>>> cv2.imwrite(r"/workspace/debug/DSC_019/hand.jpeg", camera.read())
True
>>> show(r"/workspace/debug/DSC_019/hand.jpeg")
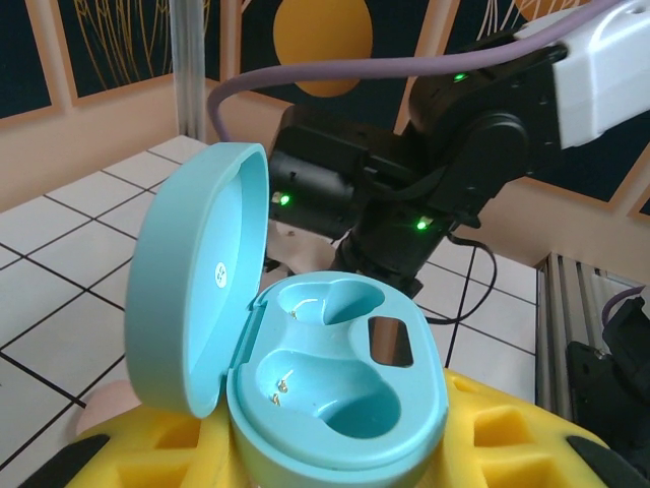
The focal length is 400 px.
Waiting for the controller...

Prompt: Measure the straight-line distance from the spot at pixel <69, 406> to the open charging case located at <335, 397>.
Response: Around 37.5 centimetres.

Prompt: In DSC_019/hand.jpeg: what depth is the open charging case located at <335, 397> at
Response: Around 7.5 centimetres.

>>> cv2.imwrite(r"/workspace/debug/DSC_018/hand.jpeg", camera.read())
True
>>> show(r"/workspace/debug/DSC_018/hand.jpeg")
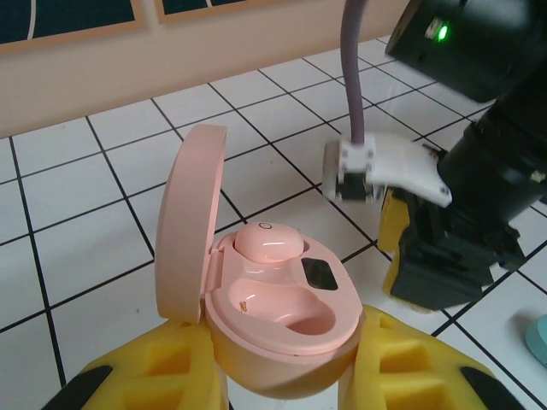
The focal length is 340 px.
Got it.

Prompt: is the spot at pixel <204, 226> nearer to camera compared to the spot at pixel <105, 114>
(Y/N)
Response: Y.

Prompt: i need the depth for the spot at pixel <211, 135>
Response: Around 8.1 centimetres.

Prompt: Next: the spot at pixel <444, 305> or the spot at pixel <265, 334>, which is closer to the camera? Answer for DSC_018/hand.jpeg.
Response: The spot at pixel <265, 334>.

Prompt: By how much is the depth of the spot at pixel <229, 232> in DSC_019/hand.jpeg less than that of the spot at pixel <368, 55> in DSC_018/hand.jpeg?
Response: 58.0 centimetres.

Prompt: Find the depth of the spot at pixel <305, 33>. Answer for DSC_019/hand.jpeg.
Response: Around 66.3 centimetres.

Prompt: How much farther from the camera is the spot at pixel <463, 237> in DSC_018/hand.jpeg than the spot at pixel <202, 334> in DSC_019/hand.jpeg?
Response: 11.3 centimetres.

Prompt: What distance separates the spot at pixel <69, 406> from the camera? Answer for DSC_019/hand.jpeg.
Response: Around 35.1 centimetres.

